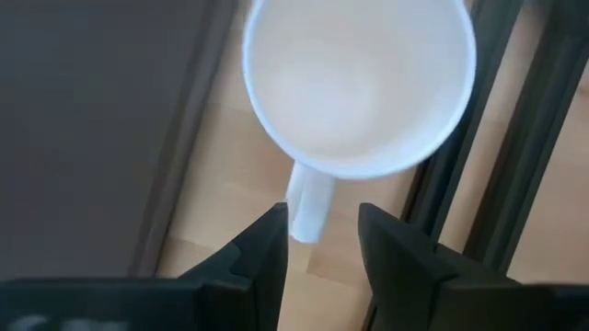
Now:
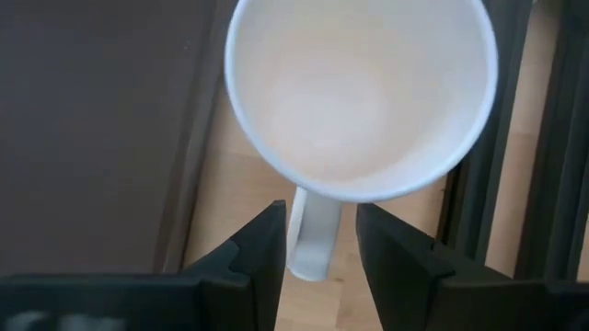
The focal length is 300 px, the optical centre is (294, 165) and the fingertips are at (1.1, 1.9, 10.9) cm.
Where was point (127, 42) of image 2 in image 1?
out of view
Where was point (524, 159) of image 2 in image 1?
[491, 146]
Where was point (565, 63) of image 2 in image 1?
[542, 61]
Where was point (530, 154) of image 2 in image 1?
[498, 141]
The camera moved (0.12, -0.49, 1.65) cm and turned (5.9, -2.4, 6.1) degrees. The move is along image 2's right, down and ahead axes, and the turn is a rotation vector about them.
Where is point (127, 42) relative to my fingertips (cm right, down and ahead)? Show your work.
In image 1: out of view, so can't triangulate
Estimated depth ~ 17.1 cm
Right of the camera ~ -9.7 cm
Down from the camera ~ -7.1 cm
From the fingertips = (right, down, depth) - fingertips = (-9.7, -7.1, 17.1) - (1.1, 1.9, 10.9) = (-10.8, -9.0, 6.2) cm
Would the fingertips close on that exact spot? no
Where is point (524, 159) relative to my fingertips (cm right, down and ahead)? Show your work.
In image 1: (491, 146)
Lens distortion: small
Without the rotation = (491, 146) rotated by (-5.9, 2.4, -6.1) degrees = (507, 155)
Disparity in x = 507 - 524 = -17 px
Pixels from centre = 507 - 294 = 213 px
Depth = (focal length * move right - pixels from centre * move ahead) / disparity = (300 * 0.12 - 213 * 1.65) / (-17) = (36 - 351.45) / (-17) = -315.45 / (-17) = 18.6 cm
Right of the camera = (x - centre x) * depth / focal length = (524 - 294) * 18.6 / 300 = 14.3 cm
Down from the camera = (y - centre y) * depth / focal length = (159 - 165) * 18.6 / 300 = -0.4 cm
From the fingertips = (right, down, depth) - fingertips = (14.3, -0.4, 18.6) - (1.1, 1.9, 10.9) = (13.2, -2.3, 7.7) cm
Would the fingertips close on that exact spot? no
